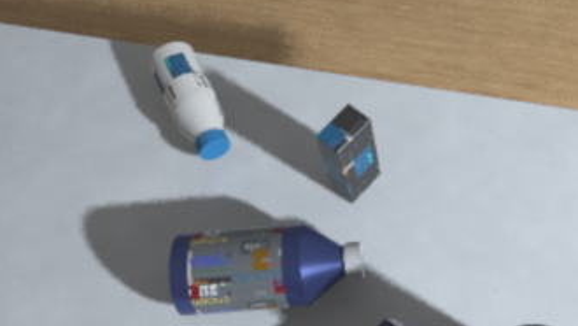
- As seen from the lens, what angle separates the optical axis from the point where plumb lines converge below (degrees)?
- around 30°
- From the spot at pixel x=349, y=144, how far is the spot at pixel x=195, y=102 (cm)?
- around 17.7 cm
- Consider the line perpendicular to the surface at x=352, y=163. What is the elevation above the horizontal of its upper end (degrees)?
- around 0°
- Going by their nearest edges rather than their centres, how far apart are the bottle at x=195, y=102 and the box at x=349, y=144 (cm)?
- around 10.1 cm
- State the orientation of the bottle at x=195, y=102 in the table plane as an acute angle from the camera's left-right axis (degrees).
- around 65°
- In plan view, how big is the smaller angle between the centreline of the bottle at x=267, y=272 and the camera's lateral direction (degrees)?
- around 0°
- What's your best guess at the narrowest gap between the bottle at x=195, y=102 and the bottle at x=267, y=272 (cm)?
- around 8.2 cm
